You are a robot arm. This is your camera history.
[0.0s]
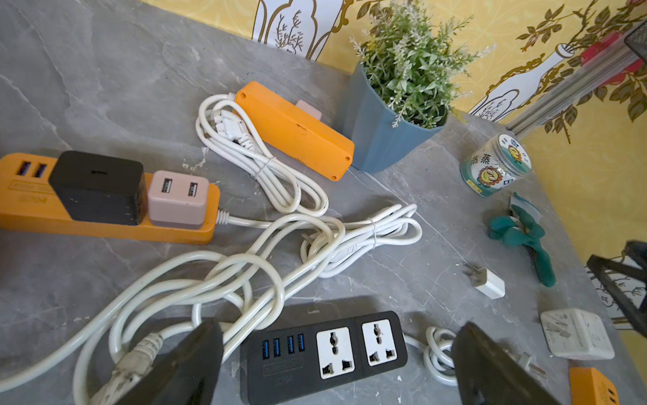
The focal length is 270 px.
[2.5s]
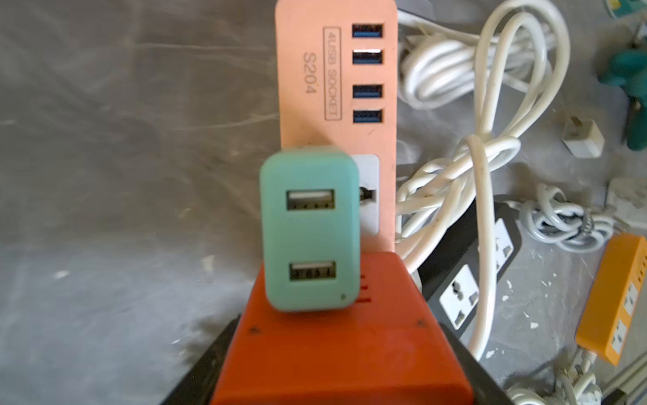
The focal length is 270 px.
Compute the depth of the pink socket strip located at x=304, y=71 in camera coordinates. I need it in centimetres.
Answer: 9.1 centimeters
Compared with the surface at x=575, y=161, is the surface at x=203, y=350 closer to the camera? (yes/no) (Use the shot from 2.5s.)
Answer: yes
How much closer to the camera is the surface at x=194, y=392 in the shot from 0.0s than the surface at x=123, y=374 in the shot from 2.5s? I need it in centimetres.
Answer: 5.9 centimeters
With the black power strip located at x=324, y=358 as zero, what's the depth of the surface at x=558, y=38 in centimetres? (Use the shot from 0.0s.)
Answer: 27.2 centimeters
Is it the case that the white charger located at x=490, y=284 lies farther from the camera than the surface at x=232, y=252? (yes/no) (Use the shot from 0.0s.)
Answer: yes
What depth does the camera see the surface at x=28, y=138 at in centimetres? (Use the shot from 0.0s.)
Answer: 25.8 centimeters
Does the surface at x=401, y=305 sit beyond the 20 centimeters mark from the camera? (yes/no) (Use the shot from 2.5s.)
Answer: no
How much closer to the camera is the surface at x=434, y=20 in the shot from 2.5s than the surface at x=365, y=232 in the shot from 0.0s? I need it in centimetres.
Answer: 12.5 centimeters
